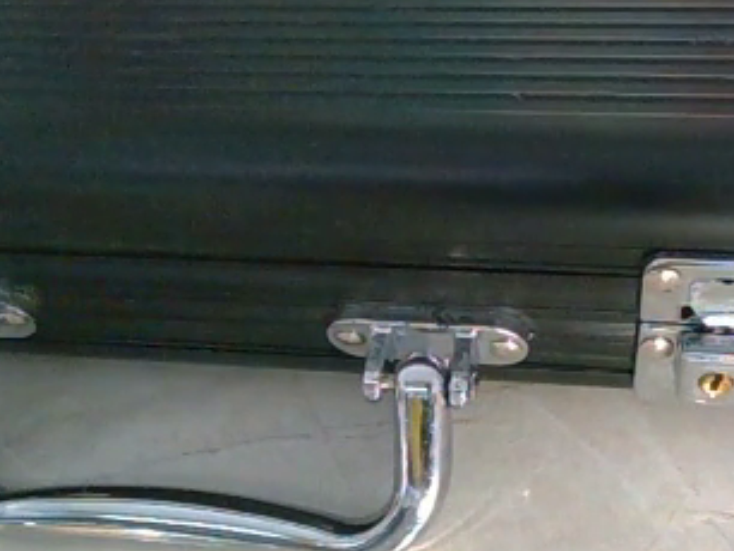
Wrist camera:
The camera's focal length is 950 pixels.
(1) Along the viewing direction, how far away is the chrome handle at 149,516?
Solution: 7.0 inches
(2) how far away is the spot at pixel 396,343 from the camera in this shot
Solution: 6.5 inches
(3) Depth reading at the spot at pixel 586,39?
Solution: 6.2 inches
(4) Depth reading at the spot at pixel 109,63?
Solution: 6.8 inches
